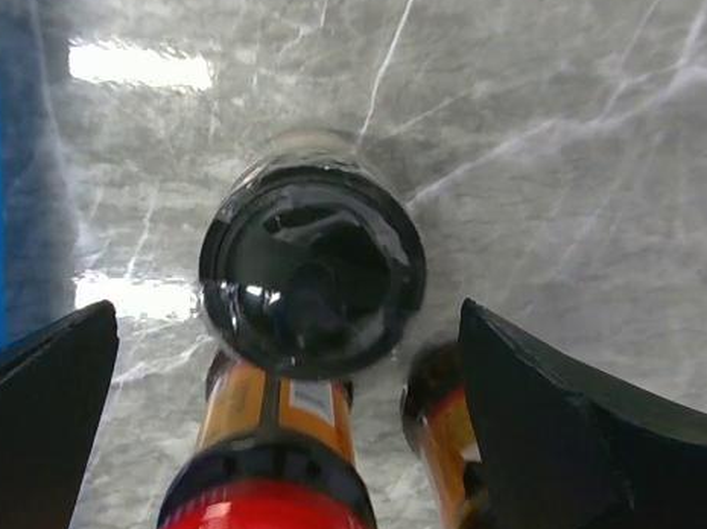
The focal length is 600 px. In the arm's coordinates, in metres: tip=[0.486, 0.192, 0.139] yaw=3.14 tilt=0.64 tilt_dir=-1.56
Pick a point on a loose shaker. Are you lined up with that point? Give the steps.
Loose shaker: pixel (313, 280)
Spot straight below the gripper: (286, 304)
Error right in the image: about 0.007 m
Error up in the image: about 0.007 m
Image right, in the arm's axes = (cos(yaw), sin(yaw)) = (cos(3.14), sin(3.14)) = (-1.000, 0.002)
Image up, in the arm's axes = (-sin(yaw), cos(yaw)) = (-0.002, -1.000)
Move = error right * image right + error up * image up = 0.007 * (-1.000, 0.002) + 0.007 * (-0.002, -1.000) = (-0.007, -0.007) m
Goal = tip + move = (0.486, 0.192) + (-0.007, -0.007) = (0.479, 0.185) m
Distance to move = sqrt((-0.007)^2 + (-0.007)^2) = 0.010 m
Lined up (within 0.02 m)? 0.010 < 0.02, so yes
